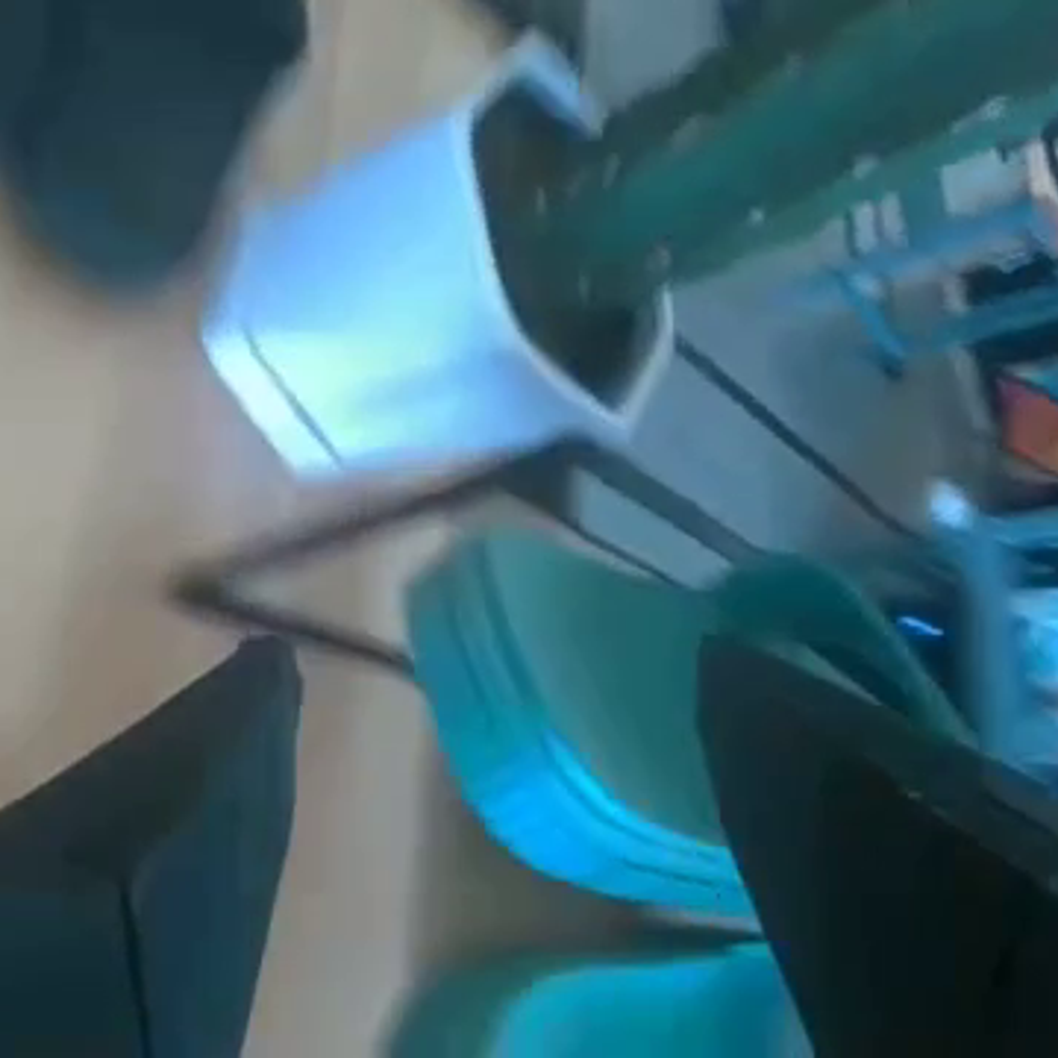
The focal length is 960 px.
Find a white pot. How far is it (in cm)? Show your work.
Pixel: (380, 365)
Edge pixels: (357, 162), (539, 443)
Span in pixels = sqrt((539 - 357)^2 + (443 - 162)^2) = 335 px
Actual span: about 11.8 cm
Depth = focal length * actual span / span in pixels = 960 * 11.8 / 335 = 33.8 cm
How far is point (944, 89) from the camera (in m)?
0.246
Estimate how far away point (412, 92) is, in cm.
52.5
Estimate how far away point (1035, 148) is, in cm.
269.7
